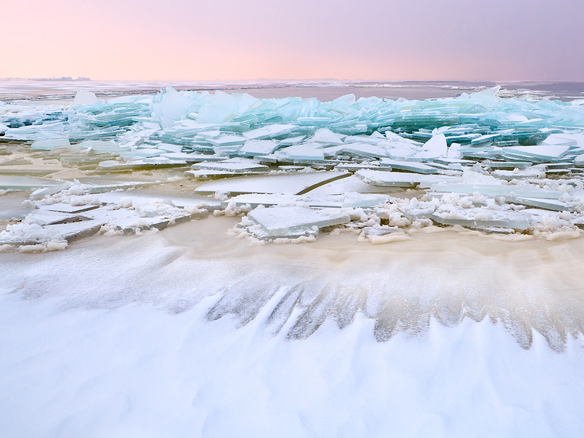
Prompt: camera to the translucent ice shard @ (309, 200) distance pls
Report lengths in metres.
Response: 3.470 metres.

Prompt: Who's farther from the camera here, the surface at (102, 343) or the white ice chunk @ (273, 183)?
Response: The white ice chunk @ (273, 183).

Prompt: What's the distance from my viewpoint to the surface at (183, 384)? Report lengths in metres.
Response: 1.770 metres.

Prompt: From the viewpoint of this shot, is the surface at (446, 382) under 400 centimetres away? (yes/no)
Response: Yes.

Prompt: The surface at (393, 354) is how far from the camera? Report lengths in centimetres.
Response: 190.9 centimetres.

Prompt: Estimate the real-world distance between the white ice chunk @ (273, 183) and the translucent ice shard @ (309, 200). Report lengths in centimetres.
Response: 61.5 centimetres.

